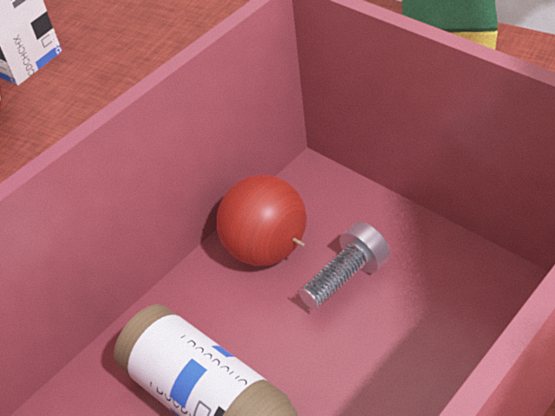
- pixel (81, 413)/pixel (546, 30) farther from lens: pixel (546, 30)
- depth reading for the bolt at (353, 259): 58.3 centimetres
- distance from camera to pixel (362, 367): 55.1 centimetres
- distance camera to pixel (59, 302): 54.1 centimetres
- pixel (511, 238) observed depth: 59.5 centimetres
- pixel (36, 351) z-depth: 54.6 centimetres
- measured distance pixel (81, 413) to the bolt at (353, 259): 22.4 centimetres
